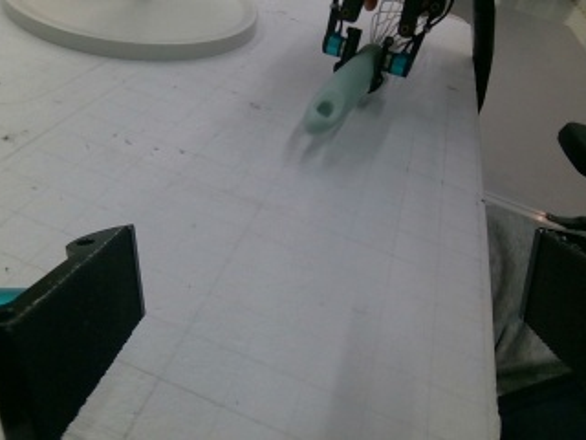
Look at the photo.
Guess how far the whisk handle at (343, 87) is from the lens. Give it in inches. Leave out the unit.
9.7

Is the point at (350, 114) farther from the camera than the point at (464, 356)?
Yes.

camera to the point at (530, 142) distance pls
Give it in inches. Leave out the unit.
70.0

